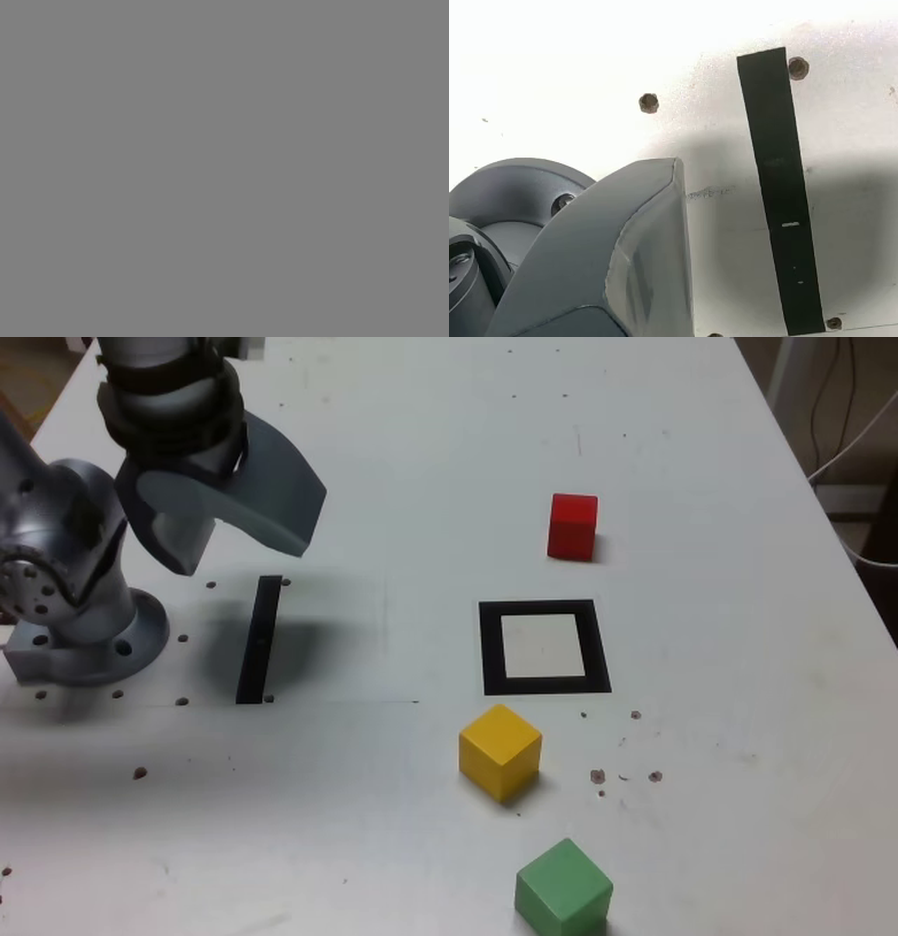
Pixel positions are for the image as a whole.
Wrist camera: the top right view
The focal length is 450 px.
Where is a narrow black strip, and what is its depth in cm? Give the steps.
Position in the image: (778, 192)
Edge pixels: (763, 195), (805, 189)
Size in the image = √((805 − 763)² + (195 − 189)²) = 42 px
Real size ≈ 2.0 cm
Depth = focal length × real size ÷ size in the image = 450 × 2.0 ÷ 42 = 21.4 cm
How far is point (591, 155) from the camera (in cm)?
21.0
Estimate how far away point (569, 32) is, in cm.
18.7
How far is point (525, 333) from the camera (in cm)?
7.2
